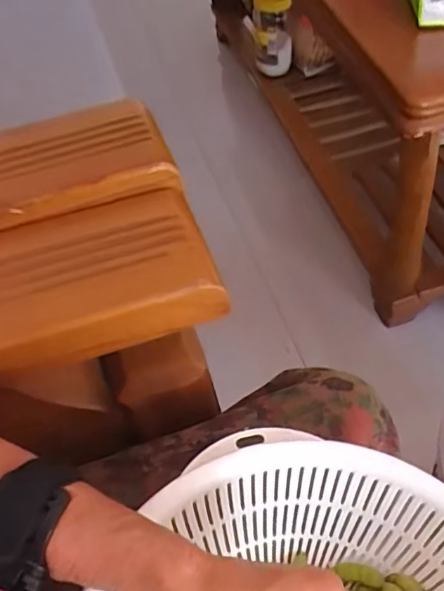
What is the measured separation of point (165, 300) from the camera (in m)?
0.391

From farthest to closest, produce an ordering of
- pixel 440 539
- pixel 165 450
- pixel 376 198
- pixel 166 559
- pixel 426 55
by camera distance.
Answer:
pixel 376 198 → pixel 426 55 → pixel 165 450 → pixel 440 539 → pixel 166 559

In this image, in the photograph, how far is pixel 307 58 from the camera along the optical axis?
1.315 meters

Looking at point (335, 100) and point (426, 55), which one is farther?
point (335, 100)

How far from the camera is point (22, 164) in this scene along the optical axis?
467 mm

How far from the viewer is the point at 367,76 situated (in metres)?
1.274

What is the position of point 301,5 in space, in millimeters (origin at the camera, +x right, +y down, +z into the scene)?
(169, -588, 1229)

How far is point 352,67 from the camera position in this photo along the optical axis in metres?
1.310

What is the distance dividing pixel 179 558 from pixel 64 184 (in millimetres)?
300

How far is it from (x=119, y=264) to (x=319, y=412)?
0.185m

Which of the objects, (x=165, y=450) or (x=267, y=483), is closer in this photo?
(x=267, y=483)

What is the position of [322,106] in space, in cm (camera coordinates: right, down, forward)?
(22.4, -40.6, 126.5)

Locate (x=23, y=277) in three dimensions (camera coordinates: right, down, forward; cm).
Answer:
(-13.5, -1.0, 41.0)

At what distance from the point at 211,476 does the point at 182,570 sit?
0.319 feet

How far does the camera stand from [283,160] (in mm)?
1312

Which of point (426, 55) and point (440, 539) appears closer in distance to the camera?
point (440, 539)

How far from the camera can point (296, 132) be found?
1.264 meters

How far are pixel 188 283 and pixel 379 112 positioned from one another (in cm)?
100.0

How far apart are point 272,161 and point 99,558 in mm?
1161

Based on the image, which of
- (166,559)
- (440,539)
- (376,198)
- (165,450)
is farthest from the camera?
(376,198)

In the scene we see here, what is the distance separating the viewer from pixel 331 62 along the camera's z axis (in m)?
1.320

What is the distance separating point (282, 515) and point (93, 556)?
161 mm

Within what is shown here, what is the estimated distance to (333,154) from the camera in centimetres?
118.0
